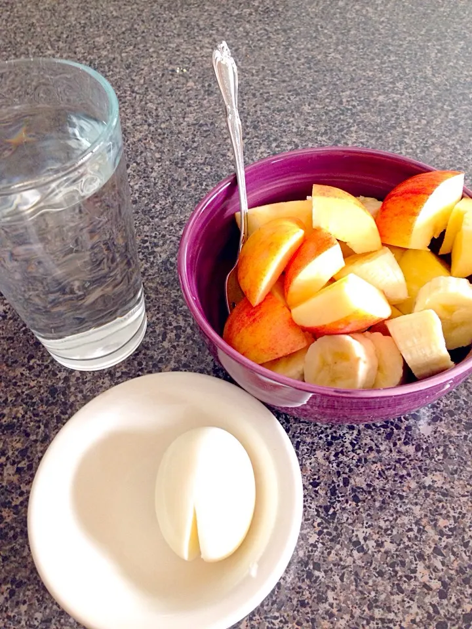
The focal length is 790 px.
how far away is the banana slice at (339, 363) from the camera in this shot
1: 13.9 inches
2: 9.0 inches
1: 13.9 inches
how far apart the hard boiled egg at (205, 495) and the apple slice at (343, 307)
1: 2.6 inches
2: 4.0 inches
2: 4.0 inches
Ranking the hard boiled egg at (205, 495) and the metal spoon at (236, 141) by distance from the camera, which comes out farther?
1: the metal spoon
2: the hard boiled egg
1: the metal spoon
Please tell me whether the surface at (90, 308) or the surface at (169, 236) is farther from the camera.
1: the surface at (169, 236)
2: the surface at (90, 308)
1: the surface at (169, 236)
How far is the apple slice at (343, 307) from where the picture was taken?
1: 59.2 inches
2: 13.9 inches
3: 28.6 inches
2: 13.9 inches
